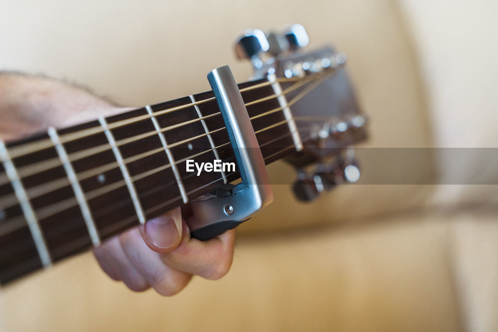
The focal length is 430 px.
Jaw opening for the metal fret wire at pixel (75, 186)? 0.003 m.
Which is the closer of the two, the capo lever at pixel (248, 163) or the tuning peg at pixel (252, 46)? The capo lever.
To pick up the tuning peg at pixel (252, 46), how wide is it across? 0.020 m.
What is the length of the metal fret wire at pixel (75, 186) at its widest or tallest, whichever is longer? 0.044 m.
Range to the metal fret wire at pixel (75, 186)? 0.148 m.
